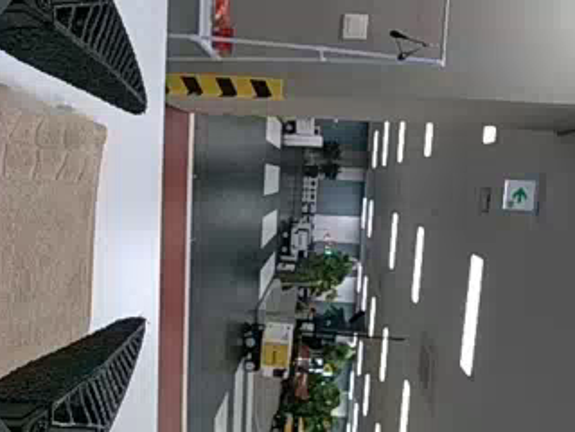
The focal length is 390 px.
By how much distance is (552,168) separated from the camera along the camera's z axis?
8.969 ft

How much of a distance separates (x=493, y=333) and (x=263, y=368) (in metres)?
3.339

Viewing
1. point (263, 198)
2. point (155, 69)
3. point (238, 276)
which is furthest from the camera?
point (263, 198)

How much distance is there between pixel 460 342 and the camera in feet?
14.209

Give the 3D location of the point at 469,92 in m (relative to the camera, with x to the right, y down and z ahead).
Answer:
(0.933, -0.630, 1.945)

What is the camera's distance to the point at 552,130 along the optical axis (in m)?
2.578

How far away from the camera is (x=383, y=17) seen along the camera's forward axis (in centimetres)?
196.3

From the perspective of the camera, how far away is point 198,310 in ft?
11.915

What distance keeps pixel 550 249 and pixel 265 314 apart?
4841 mm

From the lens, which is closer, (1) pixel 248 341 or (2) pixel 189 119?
(2) pixel 189 119

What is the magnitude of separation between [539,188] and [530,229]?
0.333 meters

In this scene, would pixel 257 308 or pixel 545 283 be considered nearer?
pixel 545 283

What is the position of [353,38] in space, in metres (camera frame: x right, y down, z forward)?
(0.339, -0.914, 1.986)

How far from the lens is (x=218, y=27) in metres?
1.861

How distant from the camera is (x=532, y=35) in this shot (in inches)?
74.30

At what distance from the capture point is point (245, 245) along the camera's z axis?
5521 mm

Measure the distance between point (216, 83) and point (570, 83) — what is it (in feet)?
5.969

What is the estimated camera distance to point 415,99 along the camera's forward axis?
6.656ft

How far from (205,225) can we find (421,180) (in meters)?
4.284

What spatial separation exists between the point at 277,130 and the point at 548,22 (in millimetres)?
6495

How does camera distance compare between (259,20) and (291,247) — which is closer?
(259,20)

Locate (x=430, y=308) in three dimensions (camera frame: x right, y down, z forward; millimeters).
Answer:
(2103, 1363, 5644)

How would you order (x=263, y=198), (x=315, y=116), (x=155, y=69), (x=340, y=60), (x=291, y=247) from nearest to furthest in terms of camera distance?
(x=155, y=69), (x=340, y=60), (x=315, y=116), (x=263, y=198), (x=291, y=247)
